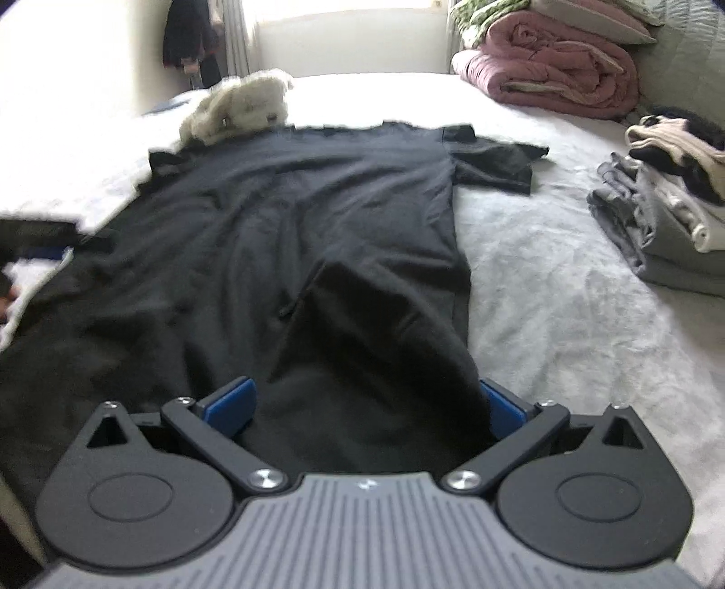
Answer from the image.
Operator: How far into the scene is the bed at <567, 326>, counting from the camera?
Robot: Roughly 17.8 centimeters.
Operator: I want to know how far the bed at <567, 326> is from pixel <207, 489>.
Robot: I'd say 19.9 centimeters.
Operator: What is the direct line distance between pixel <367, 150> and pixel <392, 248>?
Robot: I'd say 23.2 centimeters.
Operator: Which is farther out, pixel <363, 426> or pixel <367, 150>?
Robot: pixel <367, 150>
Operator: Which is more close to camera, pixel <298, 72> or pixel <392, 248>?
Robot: Pixel <392, 248> is in front.
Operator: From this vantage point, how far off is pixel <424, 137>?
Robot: 44.8 centimeters.
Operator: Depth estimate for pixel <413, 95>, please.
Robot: It's roughly 77.7 centimeters from the lens.
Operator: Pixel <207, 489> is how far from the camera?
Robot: 5.2 centimeters from the camera.
